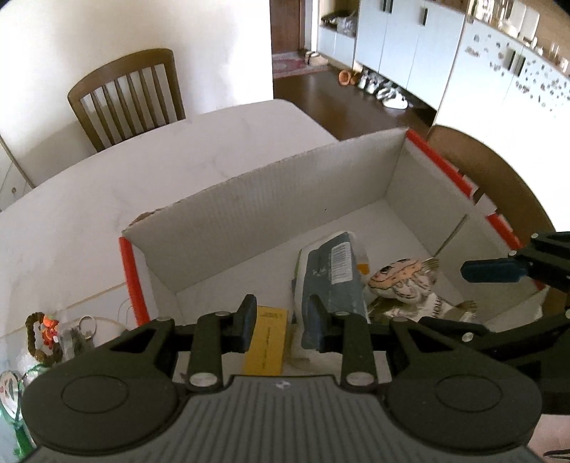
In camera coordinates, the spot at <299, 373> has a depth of 0.21 m.
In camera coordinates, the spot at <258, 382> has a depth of 0.06 m.
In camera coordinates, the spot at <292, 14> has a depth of 2.10 m.
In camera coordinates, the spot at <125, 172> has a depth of 0.36 m.
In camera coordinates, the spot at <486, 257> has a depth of 0.19 m.
